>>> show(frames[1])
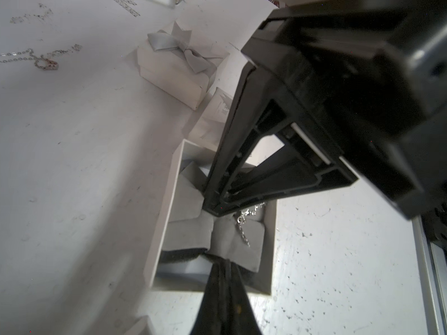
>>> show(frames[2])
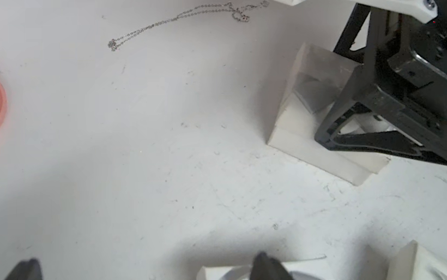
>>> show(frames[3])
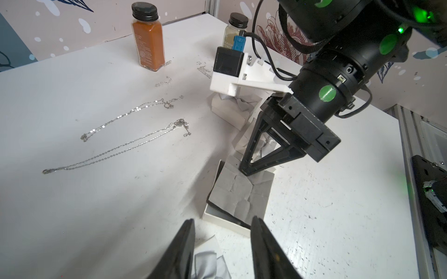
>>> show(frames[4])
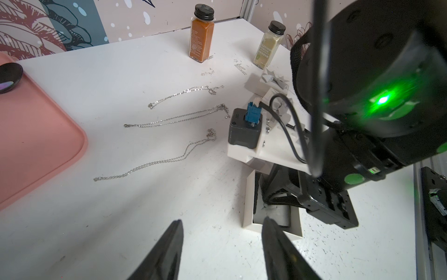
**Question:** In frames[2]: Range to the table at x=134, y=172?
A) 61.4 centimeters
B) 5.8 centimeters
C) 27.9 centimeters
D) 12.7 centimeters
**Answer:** C)

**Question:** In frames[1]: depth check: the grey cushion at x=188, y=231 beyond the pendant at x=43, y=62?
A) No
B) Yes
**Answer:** A)

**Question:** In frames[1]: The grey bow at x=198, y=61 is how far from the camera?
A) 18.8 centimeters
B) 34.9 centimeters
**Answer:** A)

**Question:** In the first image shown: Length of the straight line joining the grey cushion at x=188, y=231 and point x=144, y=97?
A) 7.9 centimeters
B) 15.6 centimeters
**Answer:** B)

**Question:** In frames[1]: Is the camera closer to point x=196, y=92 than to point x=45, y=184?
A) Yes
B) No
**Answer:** B)

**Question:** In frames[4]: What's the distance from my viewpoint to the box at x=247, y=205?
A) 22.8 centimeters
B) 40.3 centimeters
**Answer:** A)

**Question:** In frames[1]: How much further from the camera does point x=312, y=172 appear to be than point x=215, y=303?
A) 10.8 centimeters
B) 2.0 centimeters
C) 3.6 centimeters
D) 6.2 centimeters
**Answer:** B)

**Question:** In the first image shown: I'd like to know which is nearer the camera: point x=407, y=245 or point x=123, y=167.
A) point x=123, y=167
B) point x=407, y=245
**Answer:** A)

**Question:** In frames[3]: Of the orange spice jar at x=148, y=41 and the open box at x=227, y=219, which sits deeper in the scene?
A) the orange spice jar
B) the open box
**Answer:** A)

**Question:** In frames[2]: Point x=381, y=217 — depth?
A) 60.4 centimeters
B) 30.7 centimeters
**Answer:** B)

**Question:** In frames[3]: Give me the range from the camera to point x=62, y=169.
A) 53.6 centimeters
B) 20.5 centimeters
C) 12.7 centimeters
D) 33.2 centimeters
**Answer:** B)

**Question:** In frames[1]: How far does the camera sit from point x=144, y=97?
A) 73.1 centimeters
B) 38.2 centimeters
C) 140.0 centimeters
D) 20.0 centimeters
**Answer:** D)

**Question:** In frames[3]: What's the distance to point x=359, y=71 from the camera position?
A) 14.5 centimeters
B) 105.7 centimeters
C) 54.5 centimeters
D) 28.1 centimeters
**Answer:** A)

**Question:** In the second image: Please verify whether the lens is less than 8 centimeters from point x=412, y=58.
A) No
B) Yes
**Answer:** A)

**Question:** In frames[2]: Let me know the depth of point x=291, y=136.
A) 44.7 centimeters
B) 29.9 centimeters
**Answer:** B)

